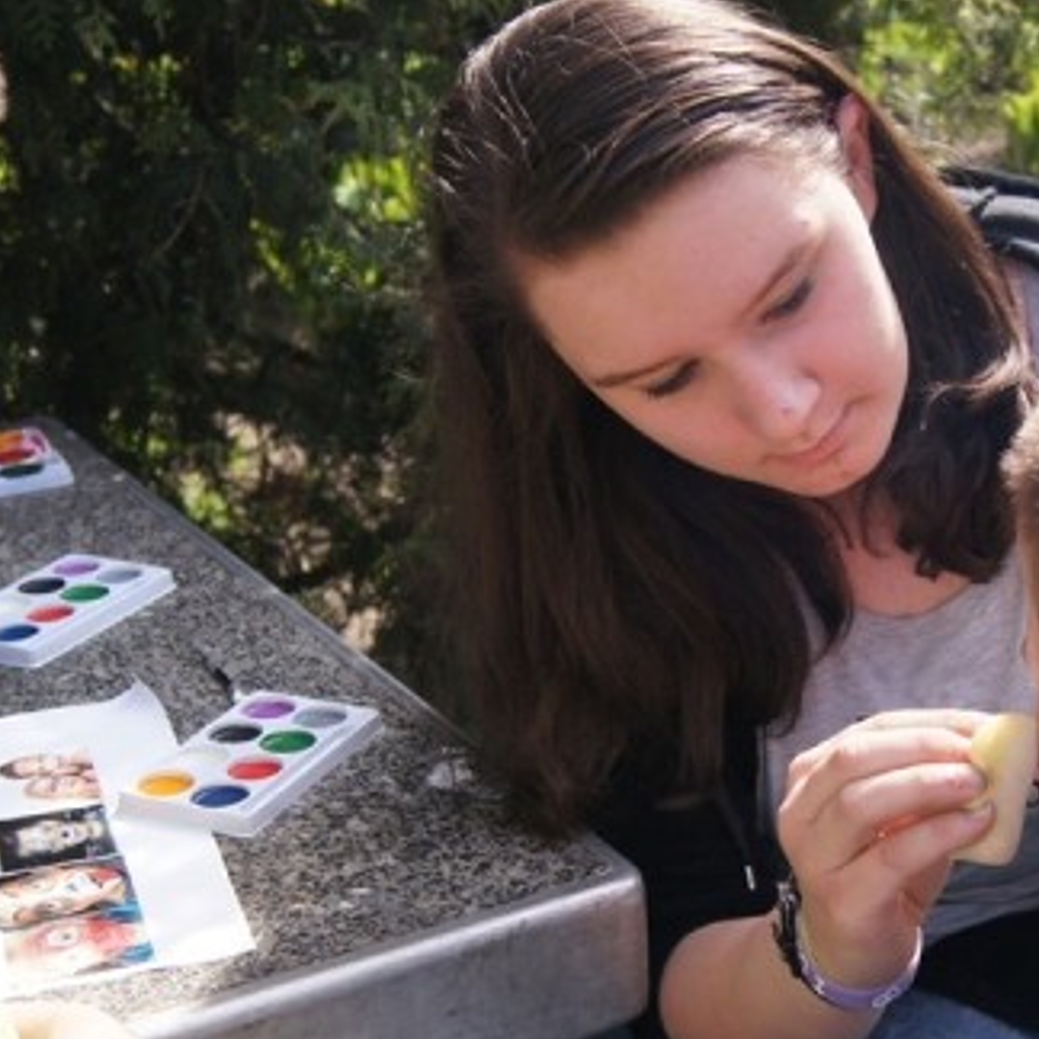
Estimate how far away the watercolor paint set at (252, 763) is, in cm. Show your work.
Endpoints: (124, 803), (380, 718)
Real span ≈ 22.6 cm
Span in pixels = √((380 − 124)² + (803 − 718)²) = 270 px
Focal length ≈ 2470 px
Depth = focal length × real span / span in pixels = 2470 × 22.6 / 270 = 206.7 cm
